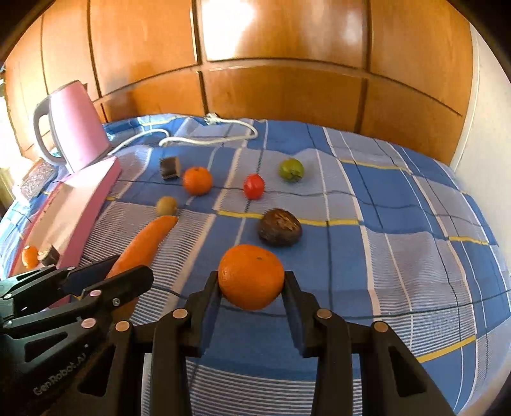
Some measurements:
Set the gripper width for the large round orange fruit at (251,273): how wide is it? (Unit: centimeters)
=> About 4 centimeters.
need distance the large round orange fruit at (251,273) to the green round fruit at (290,168)
(Unit: centimeters)
=> About 18 centimeters.
How wide does the dark rough-skinned round fruit at (279,228) measure? (Unit: centimeters)
=> About 4 centimeters.
I'd like to know the width of the green round fruit at (290,168). (Unit: centimeters)
=> About 3 centimeters.
Taking depth into account, what's the distance between the cloth at (394,244) and the dark rough-skinned round fruit at (279,228)? (Unit: centimeters)
=> About 14 centimeters.
If I'm looking through this camera, how far away is the cloth? (Unit: centimeters)
=> About 18 centimeters.
